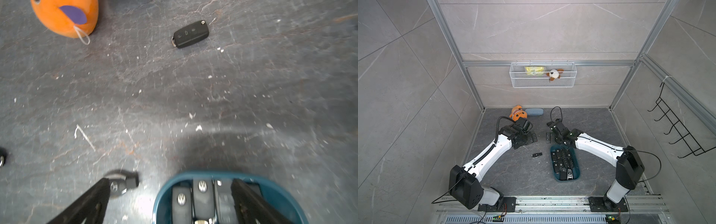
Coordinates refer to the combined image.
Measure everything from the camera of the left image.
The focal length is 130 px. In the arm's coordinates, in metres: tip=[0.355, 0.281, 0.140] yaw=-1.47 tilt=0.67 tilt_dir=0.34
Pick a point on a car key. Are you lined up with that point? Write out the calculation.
Car key: at (126, 184)
Going straight down, the gripper lands at: (186, 157)
Offset right in the picture ≈ -0.103 m
Offset up in the picture ≈ -0.043 m
Picture right, in the arm's axes = (cos(yaw), sin(yaw)) = (cos(-1.47), sin(-1.47)) = (0.101, -0.995)
Picture up, in the arm's axes = (-sin(yaw), cos(yaw)) = (0.995, 0.101)
Move = offset right × picture right + offset up × picture up = -0.103 × (0.101, -0.995) + (-0.043) × (0.995, 0.101) = (-0.053, 0.098) m
New position = tip + move = (0.355, 0.281) + (-0.053, 0.098) = (0.302, 0.379) m
Length of the move = √((-0.053)² + 0.098²) = 0.111 m
Lined up (within 0.02 m)? 0.111 ≥ 0.02, so no
